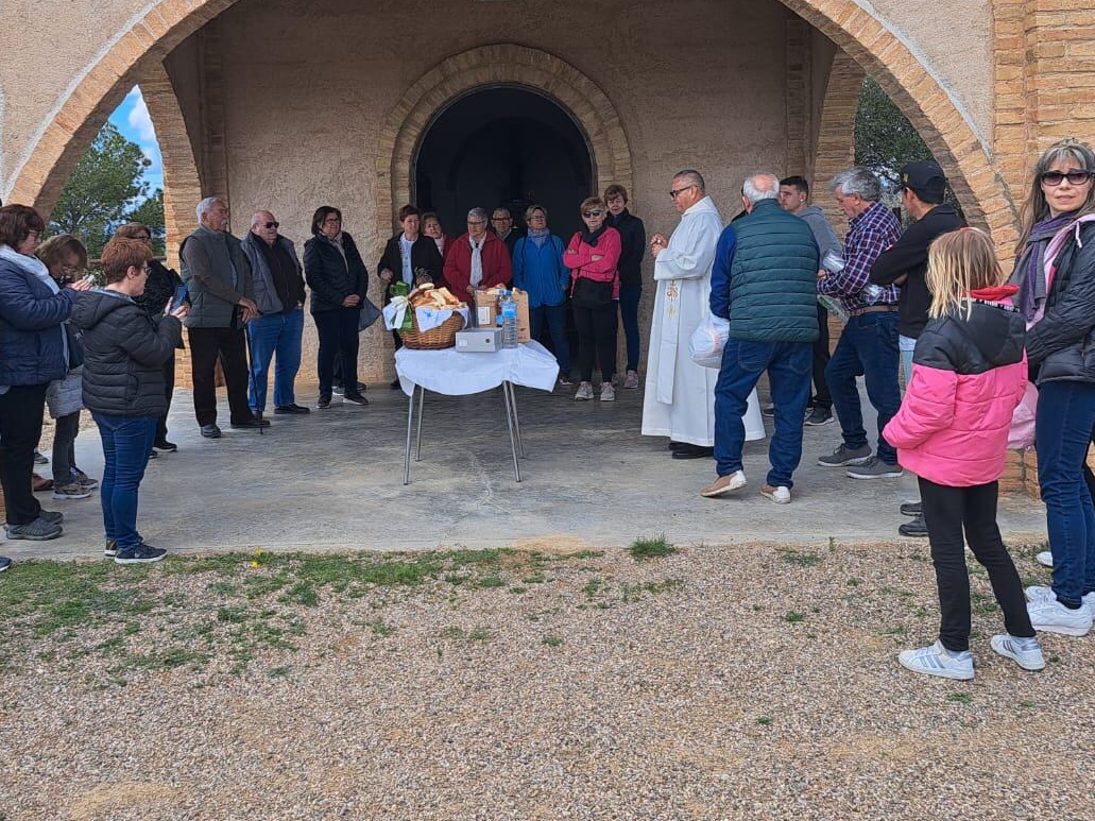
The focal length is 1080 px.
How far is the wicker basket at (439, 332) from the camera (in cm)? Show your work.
Endpoints: (400, 338), (466, 324)
Real size ≈ 39.0 cm
Size in pixels = sqrt((466 - 400)^2 + (338 - 324)^2) = 67 px
Distance = focal length * real size / size in pixels = 1080 * 39.0 / 67 = 628.7 cm
